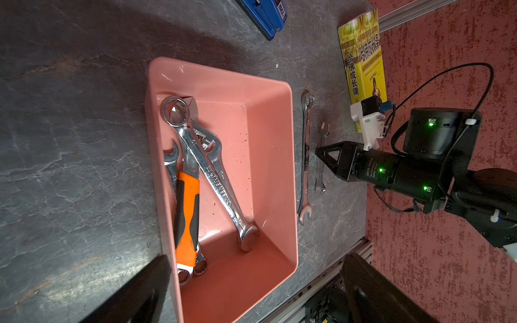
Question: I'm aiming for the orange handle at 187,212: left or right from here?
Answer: left

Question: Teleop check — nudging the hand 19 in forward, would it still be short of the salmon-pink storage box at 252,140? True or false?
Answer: false

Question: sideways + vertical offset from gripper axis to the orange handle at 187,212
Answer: 0.080 m left / 0.057 m down

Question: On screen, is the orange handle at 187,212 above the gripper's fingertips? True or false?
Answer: true

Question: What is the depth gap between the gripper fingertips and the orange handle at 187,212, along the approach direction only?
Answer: 0.099 m

